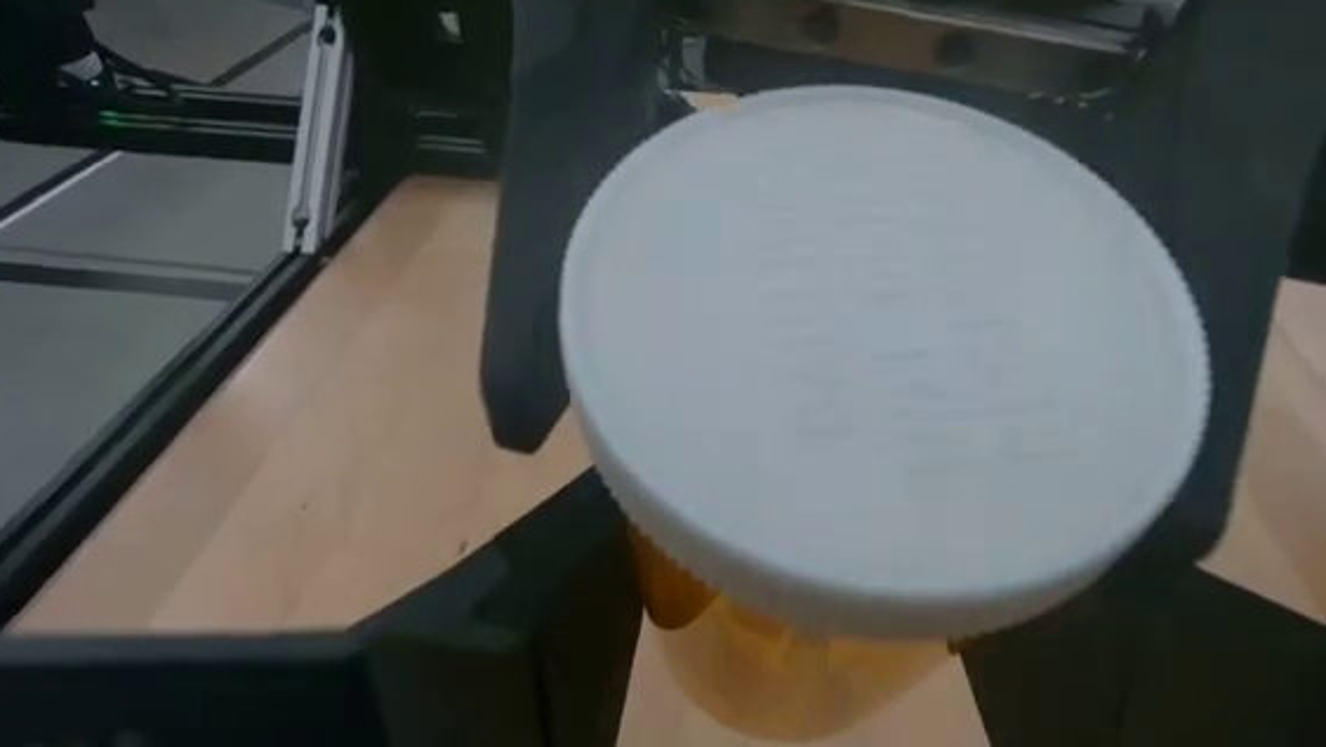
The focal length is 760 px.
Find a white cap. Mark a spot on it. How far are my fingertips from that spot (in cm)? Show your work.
Where the fingertips would meet: pixel (790, 485), depth: about 10.9 cm
White cap: pixel (879, 324), depth: about 5.1 cm
Ahead = object depth - fingertip depth = 5.1 - 10.9 = -5.8 cm
Right of the fingertips: about 0.0 cm
Down from the fingertips: about -2.1 cm
Total distance = sqrt(ahead^2 + right^2 + down^2) = sqrt((-5.8)^2 + 0.0^2 + (-2.1)^2) = 6.2 cm
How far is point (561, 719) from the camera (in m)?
0.06
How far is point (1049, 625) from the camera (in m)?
0.07
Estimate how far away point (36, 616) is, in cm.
25.7
